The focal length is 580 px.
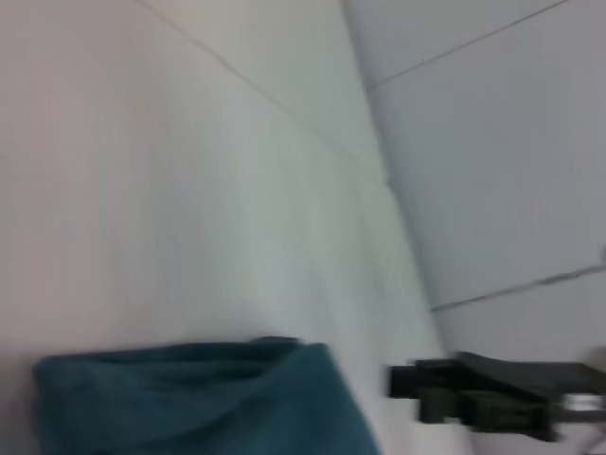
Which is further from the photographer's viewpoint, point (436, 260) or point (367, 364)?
point (436, 260)

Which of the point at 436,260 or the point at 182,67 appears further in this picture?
the point at 436,260

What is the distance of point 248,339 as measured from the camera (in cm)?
39.3

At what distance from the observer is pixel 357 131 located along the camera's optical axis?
84.6 cm

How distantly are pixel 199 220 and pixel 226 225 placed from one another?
0.03 meters

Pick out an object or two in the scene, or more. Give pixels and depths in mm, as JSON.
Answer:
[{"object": "pale grey wall", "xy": [492, 142], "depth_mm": 868}]

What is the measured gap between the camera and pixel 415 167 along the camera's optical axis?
0.92m

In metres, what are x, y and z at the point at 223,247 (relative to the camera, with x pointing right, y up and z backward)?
(-0.051, -0.012, -0.404)

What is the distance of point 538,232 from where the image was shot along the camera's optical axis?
2.705ft

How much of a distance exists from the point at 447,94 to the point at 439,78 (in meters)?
0.03

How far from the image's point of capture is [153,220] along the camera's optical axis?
1.129 ft

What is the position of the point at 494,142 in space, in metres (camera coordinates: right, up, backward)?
(0.295, 0.133, -0.867)

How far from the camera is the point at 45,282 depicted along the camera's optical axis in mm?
260

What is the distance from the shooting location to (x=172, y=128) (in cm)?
39.8

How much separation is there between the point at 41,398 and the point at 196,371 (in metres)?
0.09

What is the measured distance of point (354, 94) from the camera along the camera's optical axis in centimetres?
90.1

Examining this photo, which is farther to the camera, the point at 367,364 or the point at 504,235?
the point at 504,235

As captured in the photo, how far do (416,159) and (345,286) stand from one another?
0.40 m
